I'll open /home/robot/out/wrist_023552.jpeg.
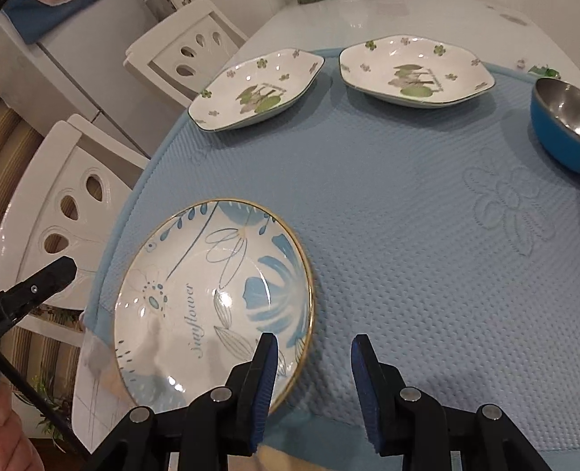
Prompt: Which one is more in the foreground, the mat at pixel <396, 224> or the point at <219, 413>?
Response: The point at <219, 413>, it seems.

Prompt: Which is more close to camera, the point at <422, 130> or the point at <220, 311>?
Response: The point at <220, 311> is nearer.

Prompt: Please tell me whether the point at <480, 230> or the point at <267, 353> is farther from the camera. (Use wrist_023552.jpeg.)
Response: The point at <480, 230> is farther.

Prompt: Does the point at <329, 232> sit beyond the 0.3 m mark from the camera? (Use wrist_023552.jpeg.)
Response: no

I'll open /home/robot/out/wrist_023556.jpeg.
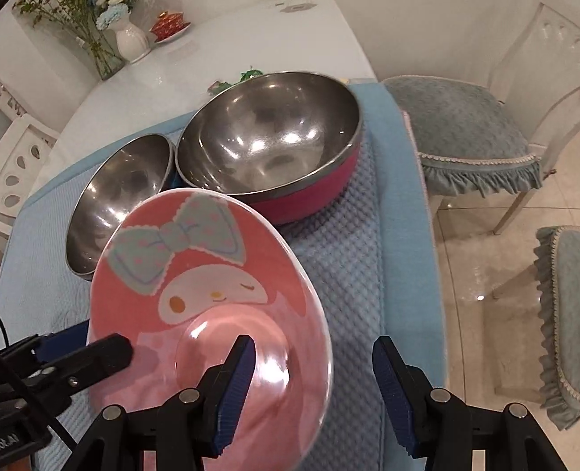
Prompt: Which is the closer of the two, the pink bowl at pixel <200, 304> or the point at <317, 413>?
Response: The closer one is the point at <317, 413>.

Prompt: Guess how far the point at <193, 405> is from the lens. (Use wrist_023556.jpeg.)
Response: It's roughly 0.066 m from the lens.

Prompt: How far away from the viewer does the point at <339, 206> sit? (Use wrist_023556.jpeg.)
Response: The camera is 0.186 m from the point at <339, 206>.

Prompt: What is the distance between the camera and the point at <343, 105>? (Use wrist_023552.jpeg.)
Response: The camera is 0.294 m from the point at <343, 105>.

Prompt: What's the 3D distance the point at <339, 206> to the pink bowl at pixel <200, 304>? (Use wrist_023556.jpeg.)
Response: ~0.113 m

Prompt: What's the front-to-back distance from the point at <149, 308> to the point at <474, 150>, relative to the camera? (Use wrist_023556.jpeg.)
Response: That's about 0.404 m.

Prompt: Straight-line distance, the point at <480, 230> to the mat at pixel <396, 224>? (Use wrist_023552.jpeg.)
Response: I get 0.071 m.

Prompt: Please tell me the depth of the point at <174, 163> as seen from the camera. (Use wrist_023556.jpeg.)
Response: Around 0.162 m.

